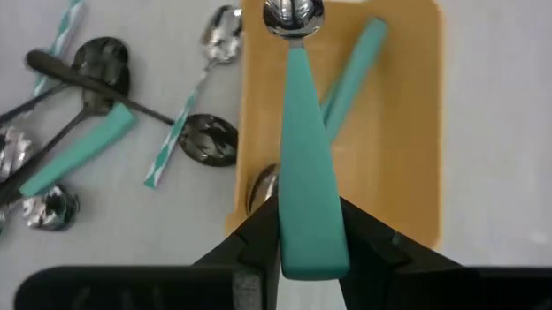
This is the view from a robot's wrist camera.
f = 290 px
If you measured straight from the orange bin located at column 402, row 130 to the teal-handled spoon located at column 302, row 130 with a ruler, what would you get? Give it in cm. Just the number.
16.0
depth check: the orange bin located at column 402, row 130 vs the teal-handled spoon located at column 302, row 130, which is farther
orange bin
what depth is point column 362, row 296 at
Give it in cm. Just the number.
7.2
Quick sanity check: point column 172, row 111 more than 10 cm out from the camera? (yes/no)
yes
